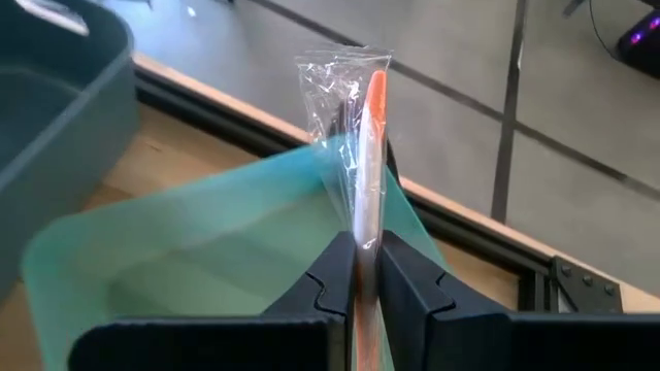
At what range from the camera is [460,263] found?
10.59 inches

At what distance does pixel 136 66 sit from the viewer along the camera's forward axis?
0.253 meters

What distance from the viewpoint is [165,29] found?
140.7 cm

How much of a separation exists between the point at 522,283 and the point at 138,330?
300 millimetres

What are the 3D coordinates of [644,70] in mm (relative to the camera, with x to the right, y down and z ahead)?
(2299, -865, 2509)

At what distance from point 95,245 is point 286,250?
11.3 cm

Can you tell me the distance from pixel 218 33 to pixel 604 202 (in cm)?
203.0

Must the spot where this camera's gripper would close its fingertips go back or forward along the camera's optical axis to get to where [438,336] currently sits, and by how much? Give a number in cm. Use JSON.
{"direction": "back", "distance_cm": 5.3}

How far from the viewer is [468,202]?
142.9cm

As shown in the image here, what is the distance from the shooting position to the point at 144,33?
54.02 inches

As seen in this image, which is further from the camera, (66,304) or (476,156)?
(476,156)

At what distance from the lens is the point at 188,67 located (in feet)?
4.416

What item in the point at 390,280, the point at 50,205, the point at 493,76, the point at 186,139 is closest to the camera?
the point at 390,280

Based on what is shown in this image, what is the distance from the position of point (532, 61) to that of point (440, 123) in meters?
1.038

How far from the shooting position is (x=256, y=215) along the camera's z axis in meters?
0.241

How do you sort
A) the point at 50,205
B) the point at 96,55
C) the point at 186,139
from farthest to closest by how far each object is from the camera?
the point at 186,139, the point at 96,55, the point at 50,205

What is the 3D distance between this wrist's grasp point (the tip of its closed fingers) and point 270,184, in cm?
12.6

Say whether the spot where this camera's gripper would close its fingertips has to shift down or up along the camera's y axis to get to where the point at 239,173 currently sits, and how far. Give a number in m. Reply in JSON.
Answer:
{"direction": "up", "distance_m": 0.026}

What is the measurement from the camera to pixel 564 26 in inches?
98.71

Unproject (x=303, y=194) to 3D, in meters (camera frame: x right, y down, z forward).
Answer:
(-0.026, 0.007, 0.259)

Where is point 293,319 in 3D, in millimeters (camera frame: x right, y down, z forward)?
(-5, 14, 35)

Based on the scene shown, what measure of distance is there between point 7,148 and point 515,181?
5.613ft

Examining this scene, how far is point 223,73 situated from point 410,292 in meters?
1.478

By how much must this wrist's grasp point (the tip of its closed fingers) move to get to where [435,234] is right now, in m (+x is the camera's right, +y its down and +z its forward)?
(0.069, 0.021, 0.163)

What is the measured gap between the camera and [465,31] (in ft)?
6.826

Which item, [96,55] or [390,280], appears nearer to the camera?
[390,280]

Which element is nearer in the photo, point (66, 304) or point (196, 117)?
point (66, 304)
